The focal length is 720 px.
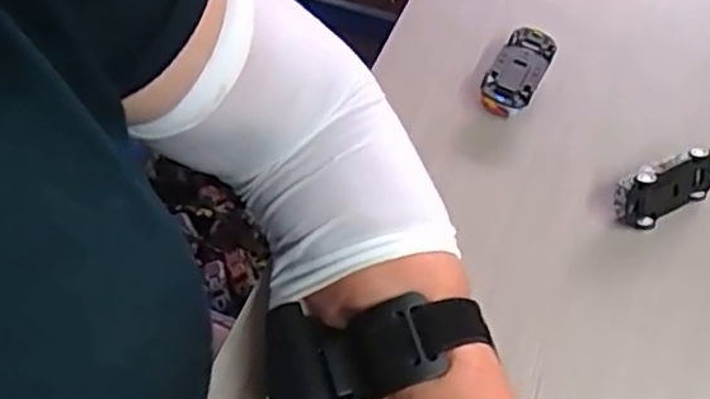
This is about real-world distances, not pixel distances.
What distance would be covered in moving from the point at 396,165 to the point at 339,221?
0.124ft

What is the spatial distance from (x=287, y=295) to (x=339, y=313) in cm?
3.3

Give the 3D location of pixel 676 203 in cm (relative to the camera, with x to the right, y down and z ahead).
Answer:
(17.6, 0.2, 38.9)

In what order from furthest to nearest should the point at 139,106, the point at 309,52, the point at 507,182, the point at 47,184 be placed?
the point at 507,182 → the point at 309,52 → the point at 47,184 → the point at 139,106

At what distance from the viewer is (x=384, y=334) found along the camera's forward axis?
0.292m

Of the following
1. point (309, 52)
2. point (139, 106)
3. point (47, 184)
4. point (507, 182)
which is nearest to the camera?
point (139, 106)

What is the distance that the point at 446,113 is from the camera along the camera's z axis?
440 mm

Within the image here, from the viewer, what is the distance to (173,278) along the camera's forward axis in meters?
0.297

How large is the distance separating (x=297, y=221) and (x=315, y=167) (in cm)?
2.7

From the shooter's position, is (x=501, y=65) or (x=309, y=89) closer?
(x=309, y=89)

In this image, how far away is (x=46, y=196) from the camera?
29.4cm

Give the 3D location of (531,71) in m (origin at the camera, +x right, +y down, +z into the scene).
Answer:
(0.106, -0.077, 0.428)

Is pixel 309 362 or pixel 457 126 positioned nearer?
pixel 309 362

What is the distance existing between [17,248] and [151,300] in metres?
0.059

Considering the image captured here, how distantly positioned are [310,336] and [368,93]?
0.377ft

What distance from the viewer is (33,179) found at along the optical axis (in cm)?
29.2

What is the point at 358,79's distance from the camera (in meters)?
0.334

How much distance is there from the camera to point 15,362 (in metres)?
0.309

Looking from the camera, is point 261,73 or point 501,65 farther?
point 501,65

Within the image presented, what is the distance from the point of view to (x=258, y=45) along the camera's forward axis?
304 millimetres

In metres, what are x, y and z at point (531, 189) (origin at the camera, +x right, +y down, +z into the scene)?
(0.099, -0.005, 0.402)

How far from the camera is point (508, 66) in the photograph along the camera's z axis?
1.412 ft

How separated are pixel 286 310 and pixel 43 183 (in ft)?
0.377
